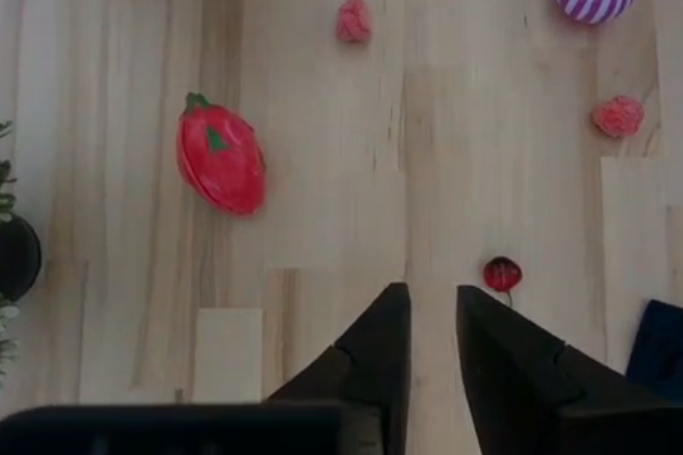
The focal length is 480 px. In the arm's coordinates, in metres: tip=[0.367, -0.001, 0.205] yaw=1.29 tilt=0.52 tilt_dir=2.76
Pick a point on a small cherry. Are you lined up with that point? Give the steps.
Small cherry: pixel (504, 273)
Spot straight below the gripper: (388, 308)
Gap right in the picture ≈ 0.074 m
Gap up in the picture ≈ 0.022 m
Picture right, in the arm's axes = (cos(yaw), sin(yaw)) = (cos(1.29), sin(1.29)) = (0.277, 0.961)
Picture up, in the arm's axes = (-sin(yaw), cos(yaw)) = (-0.961, 0.277)
Move = gap right × picture right + gap up × picture up = 0.074 × (0.277, 0.961) + 0.022 × (-0.961, 0.277) = (-0.001, 0.077) m
New position = tip + move = (0.367, -0.001) + (-0.001, 0.077) = (0.366, 0.076) m
Length of the move = √((-0.001)² + 0.077²) = 0.077 m
Lined up (within 0.02 m)? 0.077 ≥ 0.02, so no
